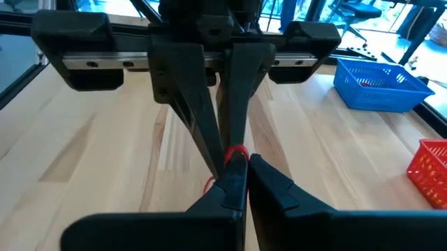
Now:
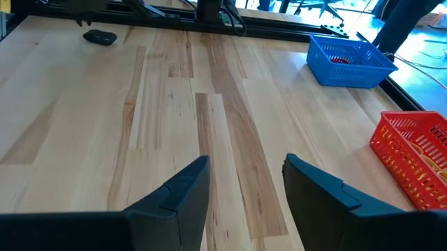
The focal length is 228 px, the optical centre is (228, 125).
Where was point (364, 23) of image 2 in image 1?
[389, 43]
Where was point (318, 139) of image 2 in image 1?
[349, 166]
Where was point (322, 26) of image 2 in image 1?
[348, 48]
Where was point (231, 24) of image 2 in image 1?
hidden
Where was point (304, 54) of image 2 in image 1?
[331, 76]
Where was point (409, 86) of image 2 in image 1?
[442, 108]
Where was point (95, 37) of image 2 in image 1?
hidden
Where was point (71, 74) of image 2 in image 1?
[106, 95]
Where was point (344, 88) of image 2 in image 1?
[375, 112]
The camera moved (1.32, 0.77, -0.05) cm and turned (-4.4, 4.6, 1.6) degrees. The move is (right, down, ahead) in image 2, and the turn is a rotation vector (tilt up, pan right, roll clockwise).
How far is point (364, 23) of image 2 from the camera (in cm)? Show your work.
Match in image 1: (389, 43)
Lens distortion: small
Without the rotation = (389, 43) rotated by (4.4, -4.6, -1.6) degrees = (365, 23)
Disparity in x = 365 - 364 = 1 px, too small to triangulate
Depth by eye ≈ 331.4 cm
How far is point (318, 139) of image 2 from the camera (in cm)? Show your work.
Match in image 1: (349, 166)
Lens distortion: small
Without the rotation = (349, 166) rotated by (4.4, -4.6, -1.6) degrees = (326, 144)
Disparity in x = 326 - 318 = 8 px, too small to triangulate
Depth by eye ≈ 34.7 cm
